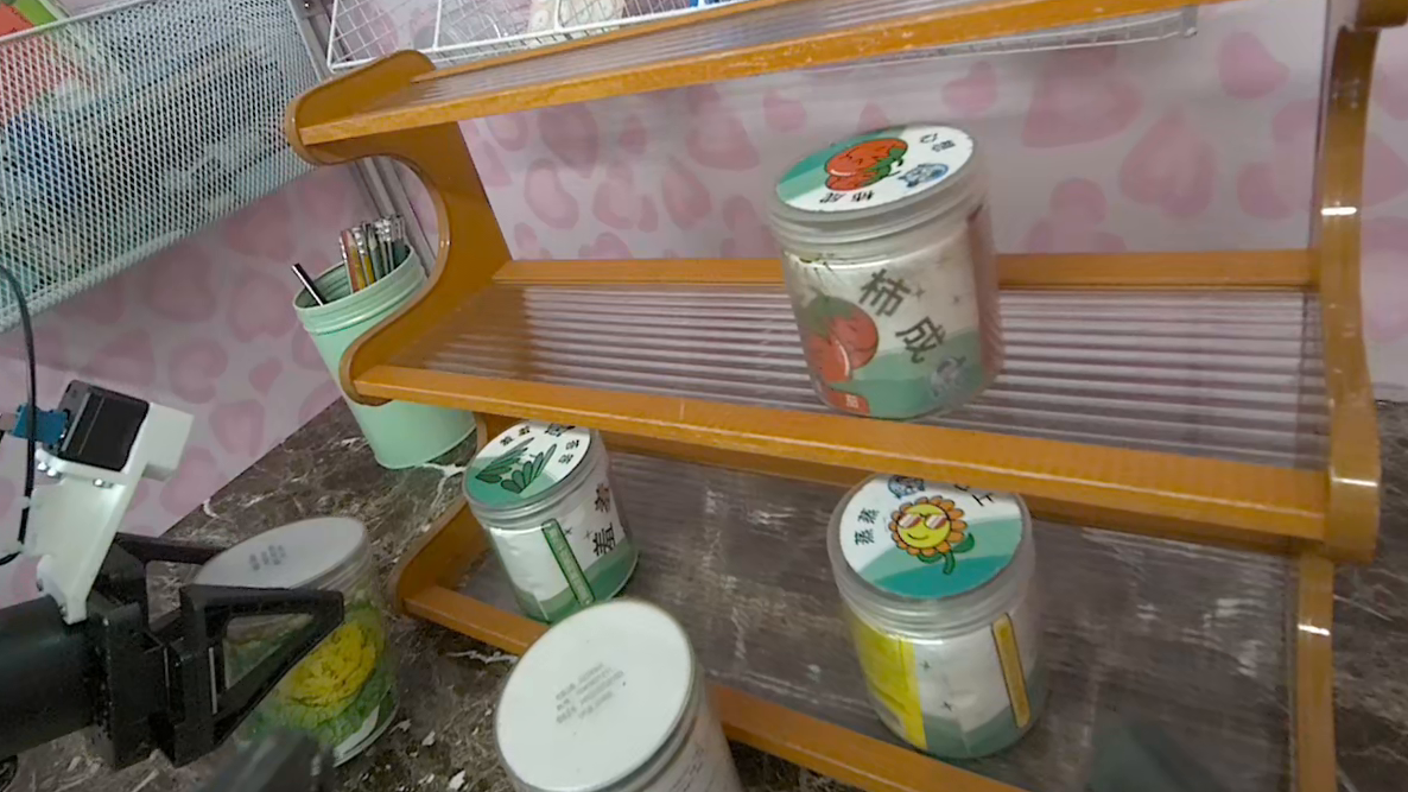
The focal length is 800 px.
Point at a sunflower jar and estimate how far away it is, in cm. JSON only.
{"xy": [930, 542], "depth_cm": 33.2}
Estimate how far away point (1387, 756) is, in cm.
31.6
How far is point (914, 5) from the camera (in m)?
0.280
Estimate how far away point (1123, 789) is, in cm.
8.7
